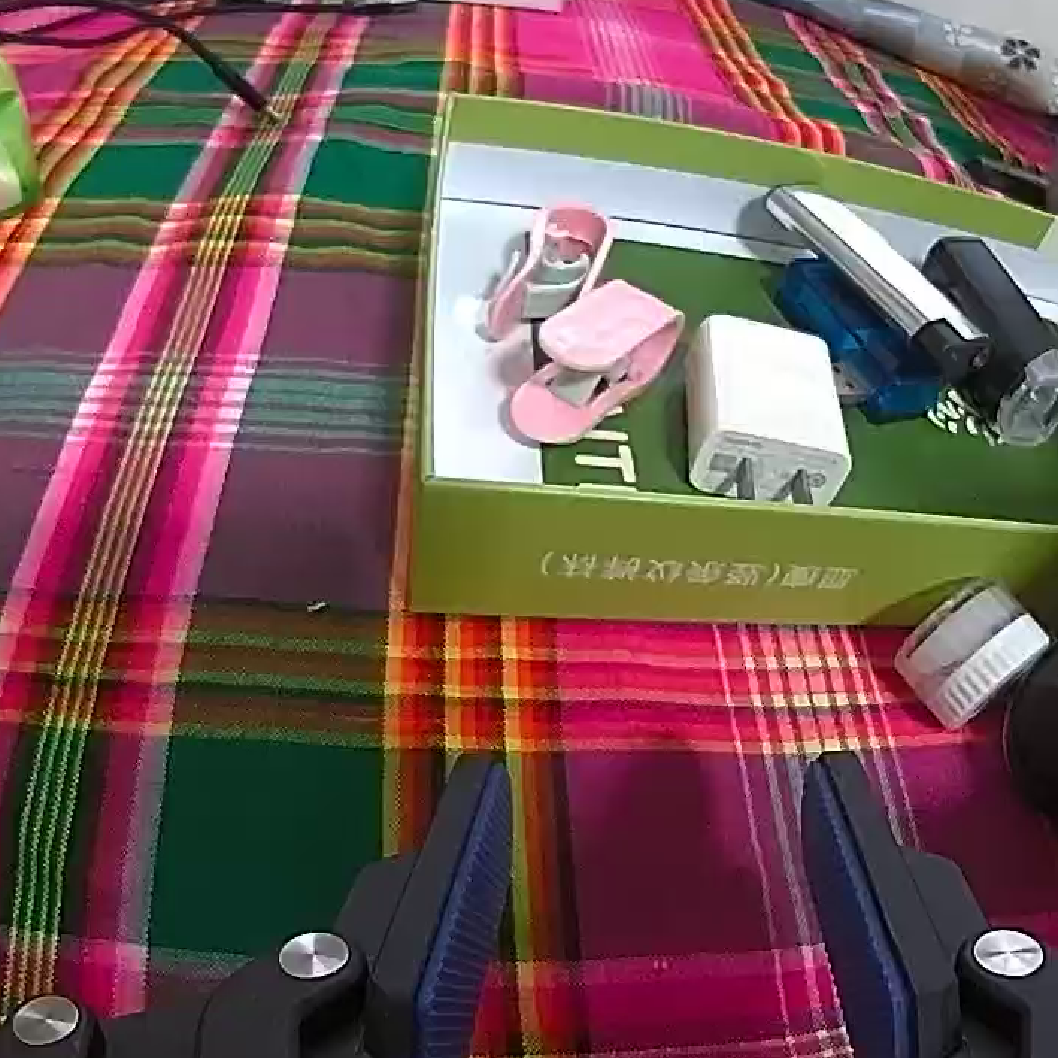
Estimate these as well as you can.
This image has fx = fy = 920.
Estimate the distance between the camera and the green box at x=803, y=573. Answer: Maybe 166 millimetres.
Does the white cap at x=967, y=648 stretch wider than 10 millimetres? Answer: yep
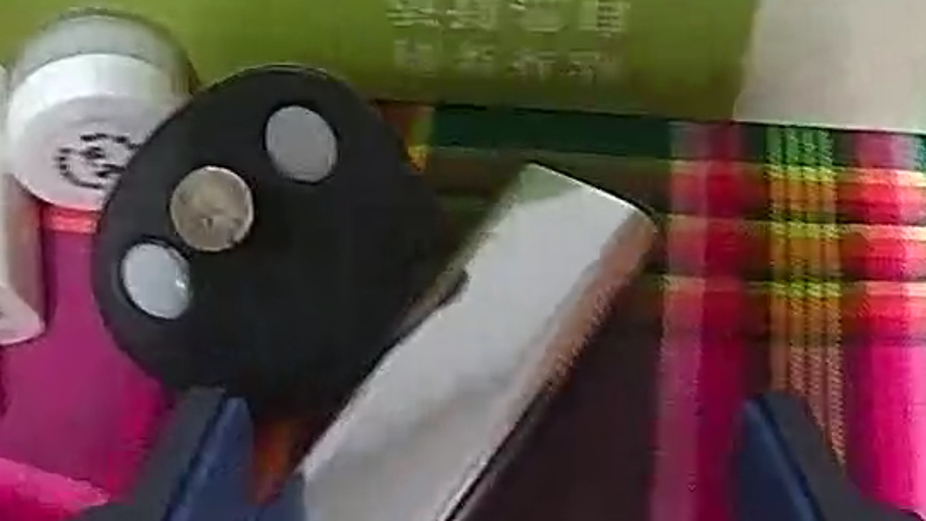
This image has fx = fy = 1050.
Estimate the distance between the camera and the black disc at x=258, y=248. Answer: Maybe 128 millimetres.
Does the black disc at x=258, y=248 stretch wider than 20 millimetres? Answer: yep
